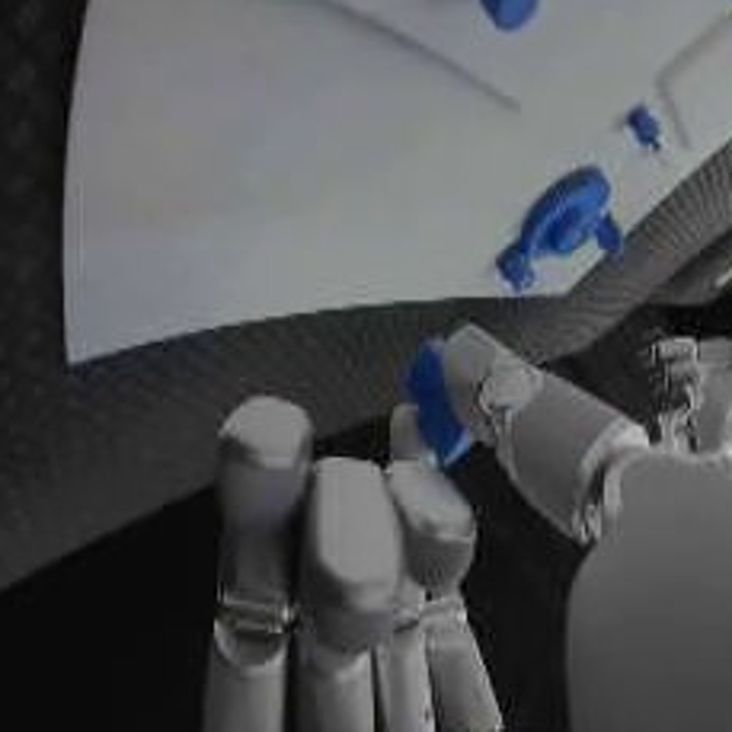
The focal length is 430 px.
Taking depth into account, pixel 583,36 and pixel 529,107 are 3.3 cm apart.
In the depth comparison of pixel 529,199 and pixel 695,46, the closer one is pixel 695,46.
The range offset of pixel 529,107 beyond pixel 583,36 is 2.7 cm.
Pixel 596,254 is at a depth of 35.6 cm.
